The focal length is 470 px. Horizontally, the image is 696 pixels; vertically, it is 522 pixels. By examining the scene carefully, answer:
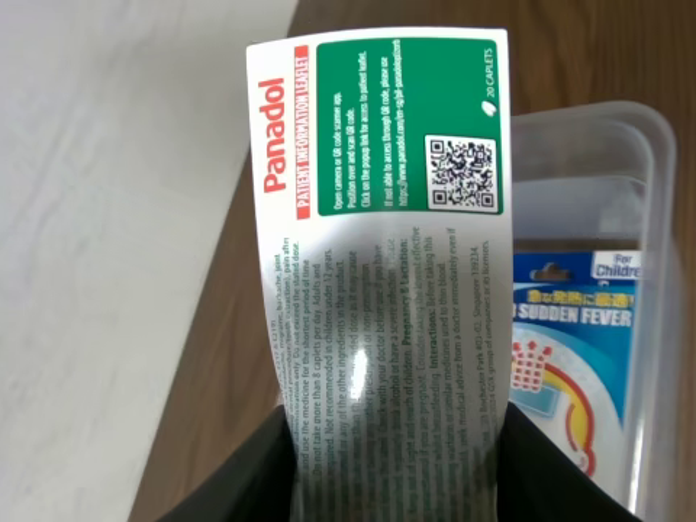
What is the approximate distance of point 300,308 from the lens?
0.272ft

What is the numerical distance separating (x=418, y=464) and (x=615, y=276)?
0.153m

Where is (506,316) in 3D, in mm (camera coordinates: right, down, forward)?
(27, 10, 79)

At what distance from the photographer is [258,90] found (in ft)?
0.290

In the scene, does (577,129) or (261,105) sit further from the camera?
(577,129)

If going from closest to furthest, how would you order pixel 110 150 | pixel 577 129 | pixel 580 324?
pixel 577 129 < pixel 580 324 < pixel 110 150

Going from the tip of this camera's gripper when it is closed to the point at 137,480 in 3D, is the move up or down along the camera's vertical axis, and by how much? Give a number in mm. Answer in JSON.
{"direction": "down", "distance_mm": 160}

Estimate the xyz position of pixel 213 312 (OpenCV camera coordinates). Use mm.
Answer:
(-123, 48, 446)

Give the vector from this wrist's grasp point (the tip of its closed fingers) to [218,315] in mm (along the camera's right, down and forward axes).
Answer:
(-124, 16, 344)

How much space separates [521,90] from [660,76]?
8.0cm

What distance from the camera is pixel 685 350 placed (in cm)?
18.6

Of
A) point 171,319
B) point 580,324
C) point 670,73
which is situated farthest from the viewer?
point 171,319

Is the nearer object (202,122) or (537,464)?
(537,464)

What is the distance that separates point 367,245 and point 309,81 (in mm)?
32

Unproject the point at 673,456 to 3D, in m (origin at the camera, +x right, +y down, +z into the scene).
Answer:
(0.128, 0.077, 0.174)

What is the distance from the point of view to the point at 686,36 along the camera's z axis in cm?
23.2

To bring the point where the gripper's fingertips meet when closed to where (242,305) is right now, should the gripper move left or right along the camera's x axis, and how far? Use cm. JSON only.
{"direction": "left", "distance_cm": 9.7}

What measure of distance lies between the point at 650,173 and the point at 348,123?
89 mm

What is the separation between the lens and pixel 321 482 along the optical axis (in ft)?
0.266

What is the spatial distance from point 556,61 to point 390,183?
25.9 centimetres

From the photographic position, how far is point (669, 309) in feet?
0.625

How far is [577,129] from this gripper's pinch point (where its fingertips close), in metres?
0.115

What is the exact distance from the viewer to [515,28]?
12.45 inches

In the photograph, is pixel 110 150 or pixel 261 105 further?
pixel 110 150

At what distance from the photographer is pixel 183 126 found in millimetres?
462

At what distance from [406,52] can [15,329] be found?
394 millimetres

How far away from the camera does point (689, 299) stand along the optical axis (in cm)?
19.1
